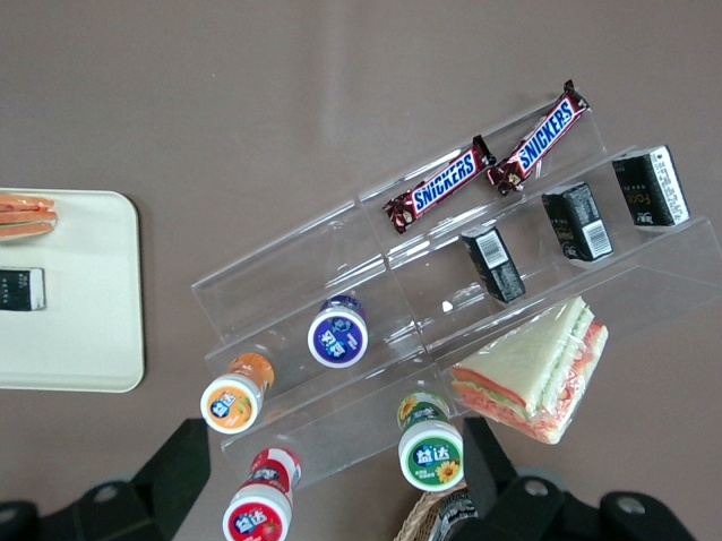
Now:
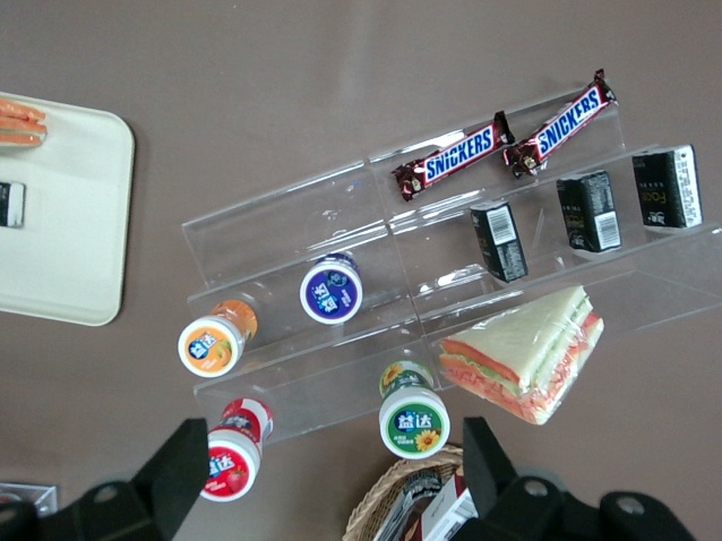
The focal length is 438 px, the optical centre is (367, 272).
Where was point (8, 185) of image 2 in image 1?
[28, 272]
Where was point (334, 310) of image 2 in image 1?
[342, 354]
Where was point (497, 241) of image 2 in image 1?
[490, 265]
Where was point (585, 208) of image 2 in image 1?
[572, 221]
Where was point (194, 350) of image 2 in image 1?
[216, 409]
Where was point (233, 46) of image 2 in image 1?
[217, 112]
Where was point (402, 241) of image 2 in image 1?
[401, 272]
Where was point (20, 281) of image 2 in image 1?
[49, 359]
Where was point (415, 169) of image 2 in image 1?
[404, 202]
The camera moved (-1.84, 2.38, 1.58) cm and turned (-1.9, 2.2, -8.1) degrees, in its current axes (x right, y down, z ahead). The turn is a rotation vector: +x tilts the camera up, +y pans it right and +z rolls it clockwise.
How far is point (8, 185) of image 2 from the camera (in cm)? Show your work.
Same point in image 1: (28, 272)
Lens distortion: small
Without the rotation = (28, 272) rotated by (1.9, -2.2, 8.1) degrees = (4, 207)
Disparity in y = 207 - 185 = 22 px
Pixels from centre = 207 - 272 = -65 px
Depth = (focal length * move down - pixels from centre * move ahead) / disparity = (438 * 2.38 - (-65) * 1.58) / 22 = (1042.44 - (-102.7)) / 22 = 1145.14 / 22 = 52.1 cm
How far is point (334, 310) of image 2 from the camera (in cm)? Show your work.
Same point in image 1: (342, 354)
Lens distortion: small
Without the rotation = (342, 354) rotated by (1.9, -2.2, 8.1) degrees = (315, 334)
Disparity in y = 334 - 310 = 24 px
Pixels from centre = 334 - 272 = 62 px
Depth = (focal length * move down - pixels from centre * move ahead) / disparity = (438 * 2.38 - 62 * 1.58) / 24 = (1042.44 - 97.96) / 24 = 944.48 / 24 = 39.4 cm
